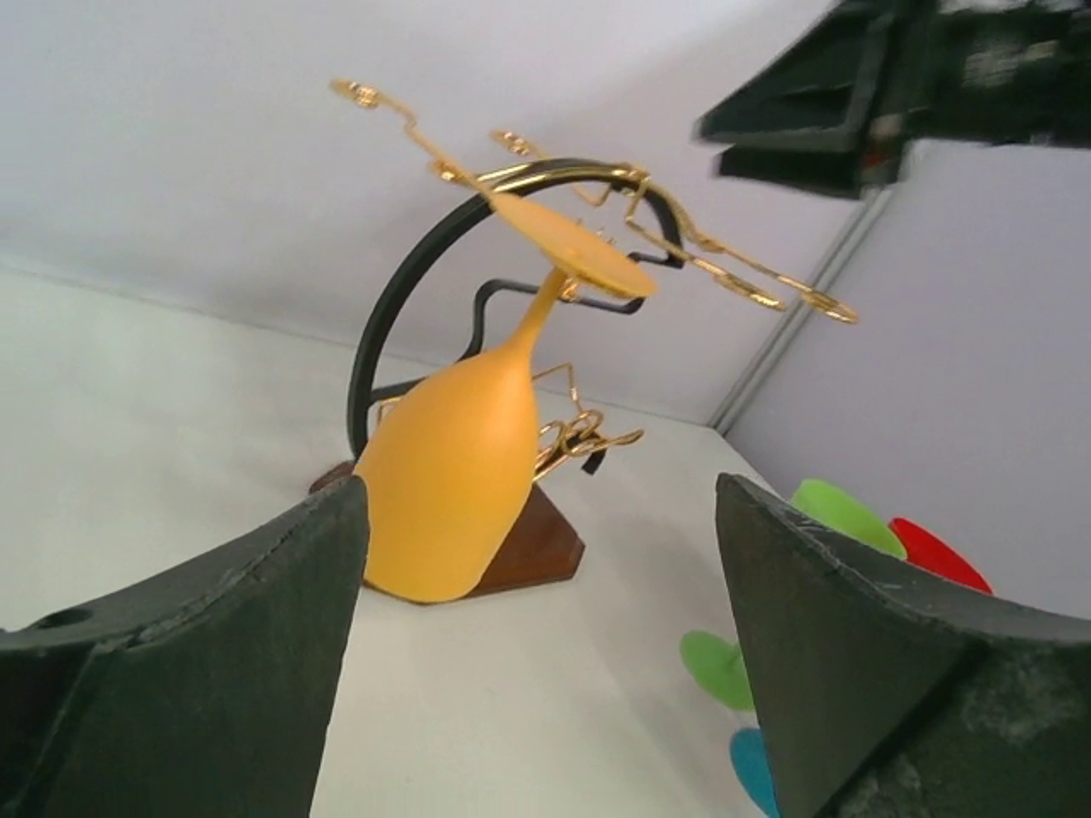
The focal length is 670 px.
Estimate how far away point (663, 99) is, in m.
0.71
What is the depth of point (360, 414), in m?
0.39
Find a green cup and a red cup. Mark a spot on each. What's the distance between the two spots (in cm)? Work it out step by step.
Green cup: pixel (827, 503), depth ~ 49.9 cm
Red cup: pixel (926, 553), depth ~ 51.3 cm
Difference across the image ~ 9.4 cm
Depth difference = 51.3 - 49.9 = 1.4 cm
Distance = sqrt(difference across the image**2 + depth difference**2) = sqrt(9.4**2 + 1.4**2) = 9.5 cm
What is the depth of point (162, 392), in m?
0.48
